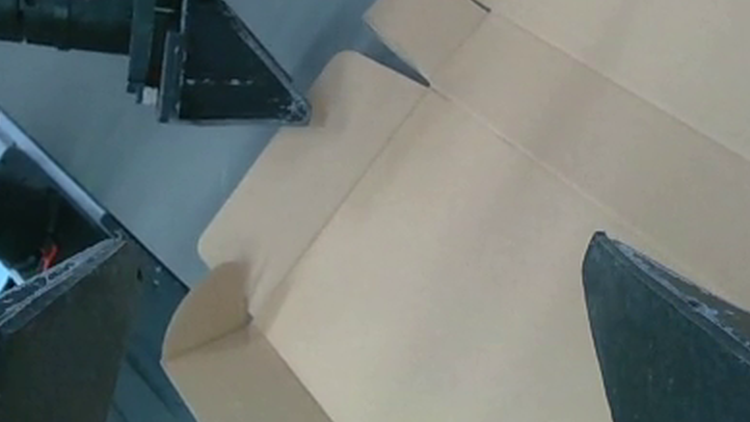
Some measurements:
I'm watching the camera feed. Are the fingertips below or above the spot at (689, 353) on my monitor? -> In the photo, the fingertips are above the spot at (689, 353).
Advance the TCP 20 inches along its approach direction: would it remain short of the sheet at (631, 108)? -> No
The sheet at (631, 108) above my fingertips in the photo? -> Yes.
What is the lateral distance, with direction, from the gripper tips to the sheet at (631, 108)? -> Approximately 134 millimeters to the right.
